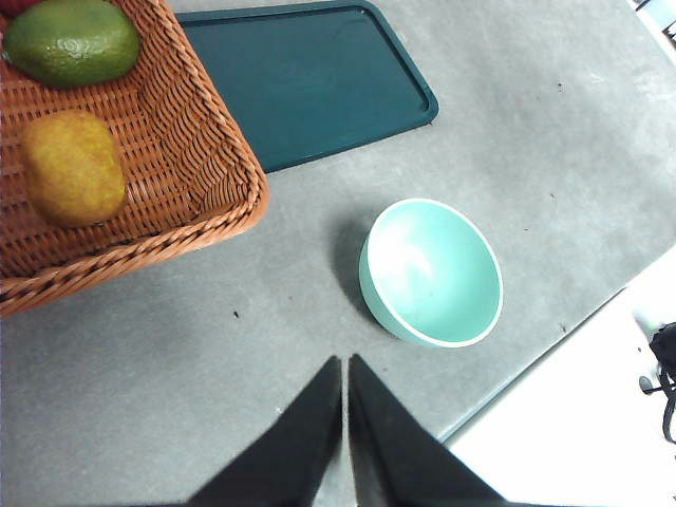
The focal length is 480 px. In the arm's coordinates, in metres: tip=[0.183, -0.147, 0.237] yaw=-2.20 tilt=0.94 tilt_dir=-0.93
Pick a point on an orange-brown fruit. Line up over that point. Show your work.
Orange-brown fruit: pixel (73, 167)
Going straight down, the gripper lands at: (218, 465)
Error right in the image ≈ -0.112 m
Error up in the image ≈ 0.147 m
Image right, in the arm's axes = (cos(yaw), sin(yaw)) = (cos(-2.20), sin(-2.20)) = (-0.589, -0.808)
Image up, in the arm's axes = (-sin(yaw), cos(yaw)) = (0.808, -0.589)
Move = error right * image right + error up * image up = -0.112 * (-0.589, -0.808) + 0.147 * (0.808, -0.589) = (0.185, 0.004) m
Target = tip + move = (0.183, -0.147) + (0.185, 0.004) = (0.368, -0.143) m
Length of the move = sqrt(0.185^2 + 0.004^2) = 0.185 m
Already lined up (within 0.02 m)? 0.185 >= 0.02, so no
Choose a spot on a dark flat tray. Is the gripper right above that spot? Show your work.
Dark flat tray: pixel (305, 79)
Going straight down, the gripper lands at: (218, 465)
Error right in the image ≈ 0.036 m
Error up in the image ≈ 0.337 m
Image right, in the arm's axes = (cos(yaw), sin(yaw)) = (cos(-2.20), sin(-2.20)) = (-0.589, -0.808)
Image up, in the arm's axes = (-sin(yaw), cos(yaw)) = (0.808, -0.589)
Move = error right * image right + error up * image up = 0.036 * (-0.589, -0.808) + 0.337 * (0.808, -0.589) = (0.251, -0.228) m
Target = tip + move = (0.183, -0.147) + (0.251, -0.228) = (0.434, -0.375) m
Length of the move = sqrt(0.251^2 + (-0.228)^2) = 0.339 m
Lined up (within 0.02 m)? 0.339 >= 0.02, so no
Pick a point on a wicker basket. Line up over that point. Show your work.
Wicker basket: pixel (201, 158)
Going straight down, the gripper lands at: (218, 465)
Error right in the image ≈ -0.044 m
Error up in the image ≈ 0.194 m
Image right, in the arm's axes = (cos(yaw), sin(yaw)) = (cos(-2.20), sin(-2.20)) = (-0.589, -0.808)
Image up, in the arm's axes = (-sin(yaw), cos(yaw)) = (0.808, -0.589)
Move = error right * image right + error up * image up = -0.044 * (-0.589, -0.808) + 0.194 * (0.808, -0.589) = (0.183, -0.079) m
Target = tip + move = (0.183, -0.147) + (0.183, -0.079) = (0.366, -0.226) m
Length of the move = sqrt(0.183^2 + (-0.079)^2) = 0.199 m
Already lined up (within 0.02 m)? 0.199 >= 0.02, so no
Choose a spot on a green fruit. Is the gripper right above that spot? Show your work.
Green fruit: pixel (71, 40)
Going straight down, the gripper lands at: (218, 465)
Error right in the image ≈ -0.135 m
Error up in the image ≈ 0.238 m
Image right, in the arm's axes = (cos(yaw), sin(yaw)) = (cos(-2.20), sin(-2.20)) = (-0.589, -0.808)
Image up, in the arm's axes = (-sin(yaw), cos(yaw)) = (0.808, -0.589)
Move = error right * image right + error up * image up = -0.135 * (-0.589, -0.808) + 0.238 * (0.808, -0.589) = (0.272, -0.031) m
Target = tip + move = (0.183, -0.147) + (0.272, -0.031) = (0.455, -0.178) m
Length of the move = sqrt(0.272^2 + (-0.031)^2) = 0.274 m
Lined up (within 0.02 m)? 0.274 >= 0.02, so no
